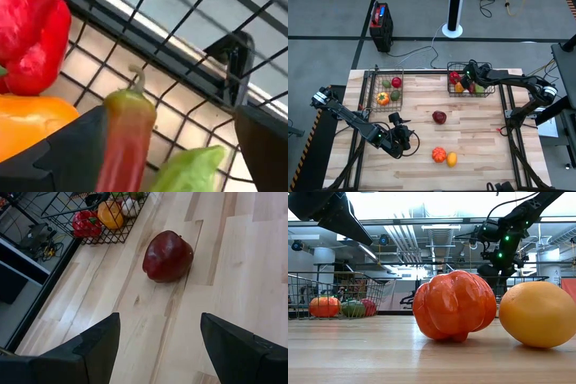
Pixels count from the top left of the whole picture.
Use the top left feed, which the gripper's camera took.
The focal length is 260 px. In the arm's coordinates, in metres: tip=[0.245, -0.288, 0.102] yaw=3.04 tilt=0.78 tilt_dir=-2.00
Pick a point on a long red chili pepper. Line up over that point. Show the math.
Long red chili pepper: at (126, 153)
Spot straight below the gripper: (137, 140)
Error right in the picture ≈ -0.008 m
Error up in the picture ≈ -0.009 m
Picture right, in the arm's axes = (cos(yaw), sin(yaw)) = (cos(3.04), sin(3.04)) = (-0.995, 0.101)
Picture up, in the arm's axes = (-sin(yaw), cos(yaw)) = (-0.101, -0.995)
Move = error right · picture right + error up · picture up = -0.008 · (-0.995, 0.101) + (-0.009) · (-0.101, -0.995) = (0.009, 0.008) m
New position = tip + move = (0.245, -0.288) + (0.009, 0.008) = (0.254, -0.280) m
Distance to move = √(0.009² + 0.008²) = 0.012 m
Lined up before moving (within 0.02 m)? 0.012 < 0.02, so yes
